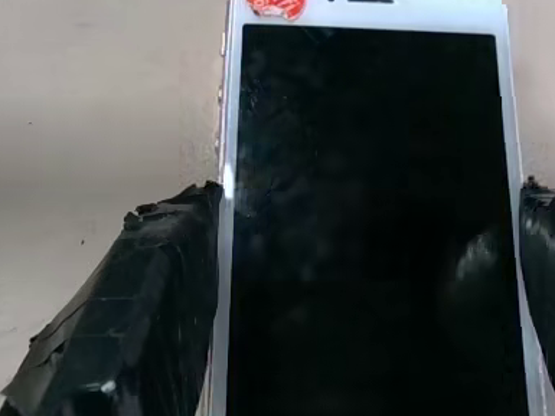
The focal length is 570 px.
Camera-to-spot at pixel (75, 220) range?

10.6 cm

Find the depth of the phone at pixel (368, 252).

9.8 cm

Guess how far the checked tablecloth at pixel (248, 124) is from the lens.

There isn't a checked tablecloth in this view.

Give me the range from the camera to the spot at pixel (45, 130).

10.9 cm

